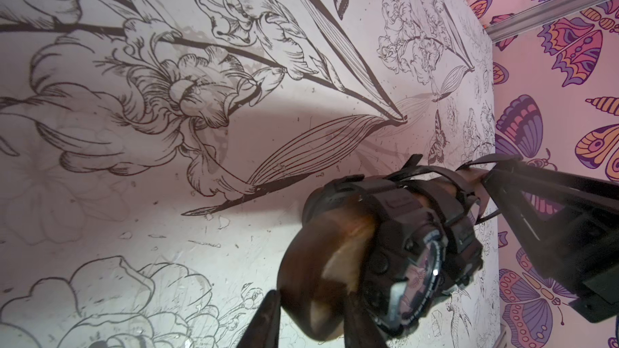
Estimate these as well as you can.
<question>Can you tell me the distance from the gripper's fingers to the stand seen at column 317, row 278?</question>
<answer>I estimate 0.020m.</answer>
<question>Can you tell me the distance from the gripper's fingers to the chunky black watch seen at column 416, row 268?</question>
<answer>I estimate 0.044m.</answer>
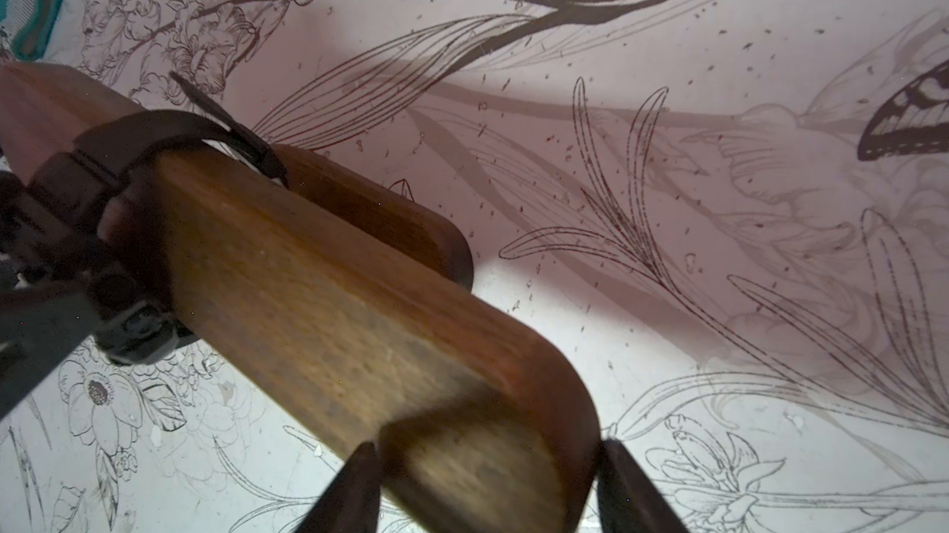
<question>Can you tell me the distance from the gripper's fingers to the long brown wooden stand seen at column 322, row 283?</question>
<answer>I estimate 0.055m.</answer>
